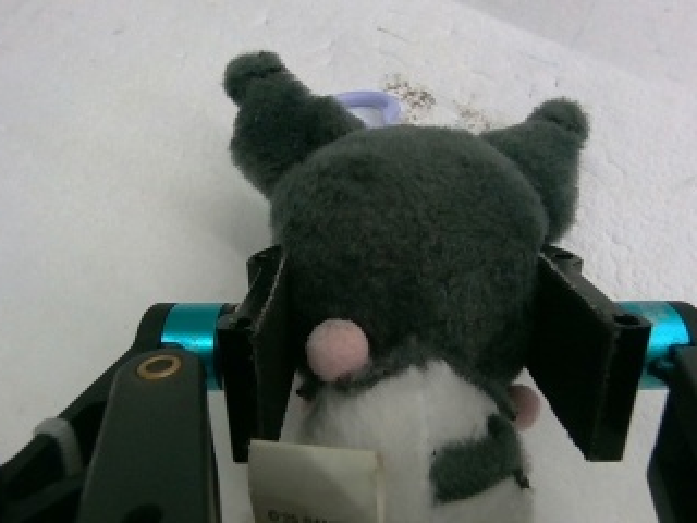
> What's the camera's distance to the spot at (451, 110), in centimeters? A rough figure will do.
16 centimeters from the camera.
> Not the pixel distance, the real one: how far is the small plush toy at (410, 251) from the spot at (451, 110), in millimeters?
Estimated: 101 millimeters.
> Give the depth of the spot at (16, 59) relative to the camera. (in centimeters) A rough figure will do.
Maybe 18 centimeters.
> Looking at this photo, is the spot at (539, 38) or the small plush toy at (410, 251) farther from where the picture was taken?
The spot at (539, 38) is the more distant one.
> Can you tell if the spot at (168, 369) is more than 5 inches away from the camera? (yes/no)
No.
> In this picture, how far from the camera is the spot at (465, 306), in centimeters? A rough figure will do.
Somewhere near 7 centimeters.
